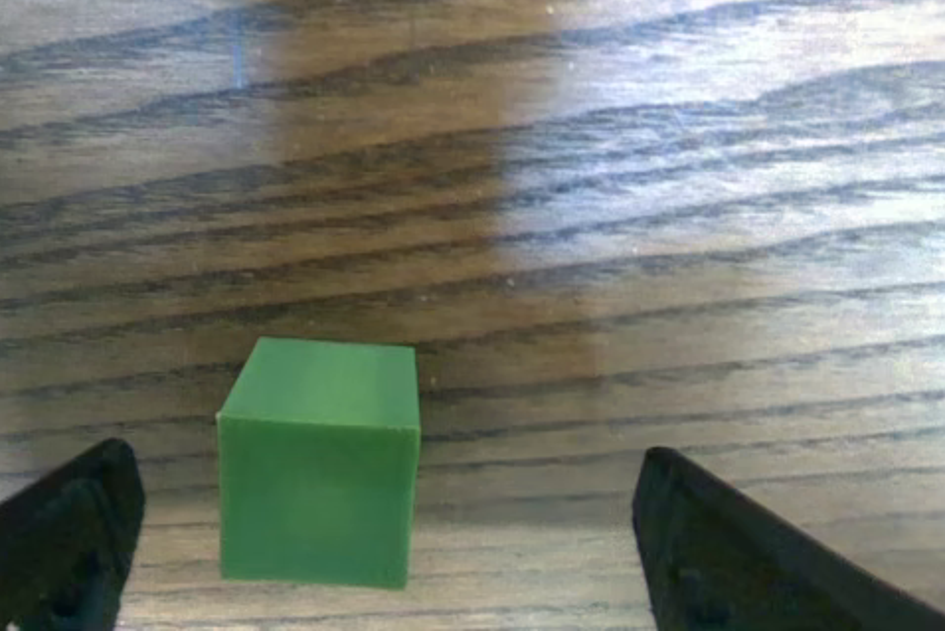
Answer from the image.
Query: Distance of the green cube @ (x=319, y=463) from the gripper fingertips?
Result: 2.0 cm
